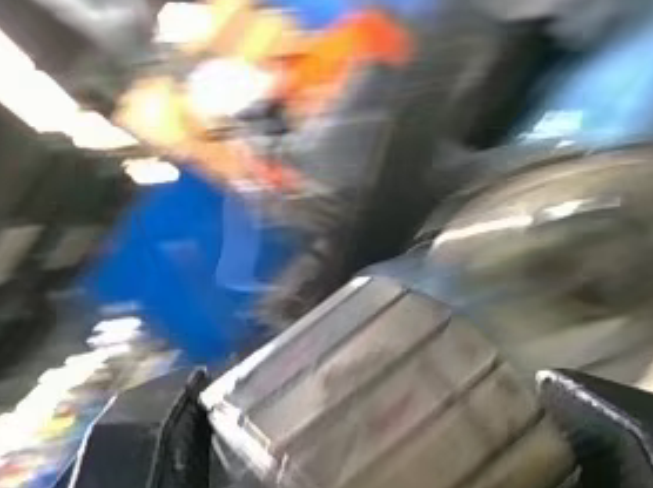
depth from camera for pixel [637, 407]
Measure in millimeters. Around 85 millimeters.
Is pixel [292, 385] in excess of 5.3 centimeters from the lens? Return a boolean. true
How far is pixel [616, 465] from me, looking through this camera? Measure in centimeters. It's about 8.2 centimeters away.
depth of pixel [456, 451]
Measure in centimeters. Roughly 8.2 centimeters.
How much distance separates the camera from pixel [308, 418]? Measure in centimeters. It's roughly 8.6 centimeters from the lens.
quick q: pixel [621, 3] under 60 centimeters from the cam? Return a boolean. false
